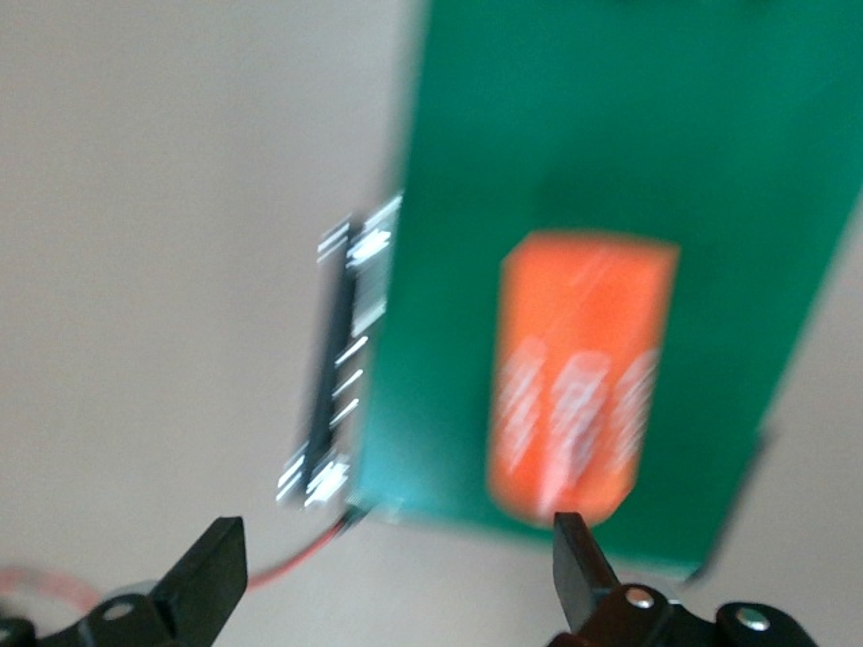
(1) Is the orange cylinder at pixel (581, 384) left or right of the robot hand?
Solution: right
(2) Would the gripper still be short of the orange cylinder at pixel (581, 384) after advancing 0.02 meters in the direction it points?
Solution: No.
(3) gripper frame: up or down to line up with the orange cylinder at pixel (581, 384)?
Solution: Up.
